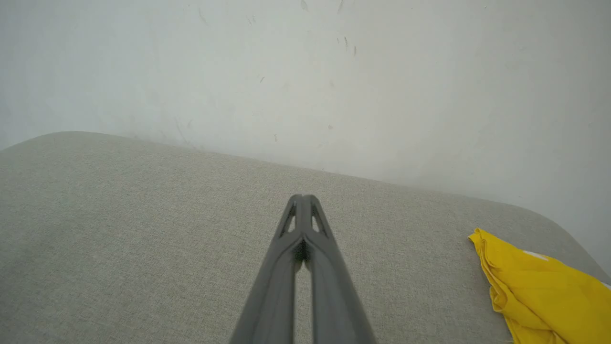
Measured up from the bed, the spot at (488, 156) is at 4 centimetres.
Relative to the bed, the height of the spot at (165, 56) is 15 centimetres.
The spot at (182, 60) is 14 centimetres above the bed.
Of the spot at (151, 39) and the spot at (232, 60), the spot at (232, 60) is lower.
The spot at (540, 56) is 23 centimetres above the bed.
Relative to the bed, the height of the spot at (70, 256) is 0 centimetres.
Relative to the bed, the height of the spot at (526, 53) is 23 centimetres.
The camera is 21 centimetres above the bed.
